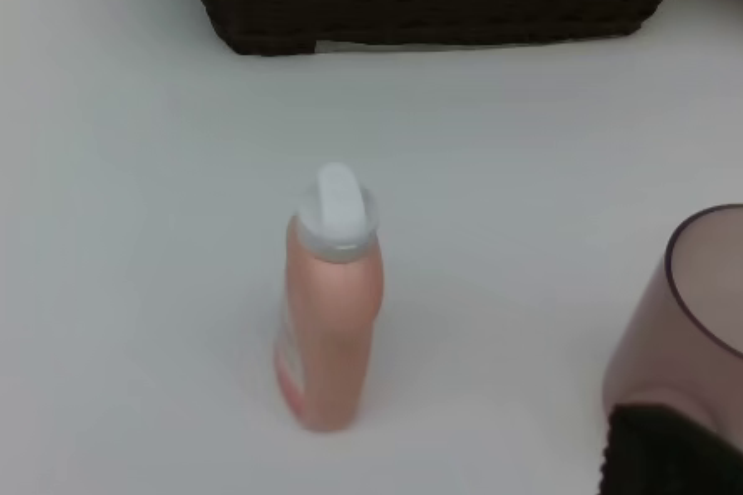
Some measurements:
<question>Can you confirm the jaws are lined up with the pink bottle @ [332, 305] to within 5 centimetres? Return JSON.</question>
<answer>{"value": false}</answer>
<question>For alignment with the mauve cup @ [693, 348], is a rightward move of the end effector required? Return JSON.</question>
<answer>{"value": true}</answer>
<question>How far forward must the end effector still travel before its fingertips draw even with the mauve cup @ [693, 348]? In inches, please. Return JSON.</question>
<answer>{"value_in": 7.2}</answer>
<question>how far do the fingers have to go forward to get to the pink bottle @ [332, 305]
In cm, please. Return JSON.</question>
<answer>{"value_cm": 19.7}</answer>
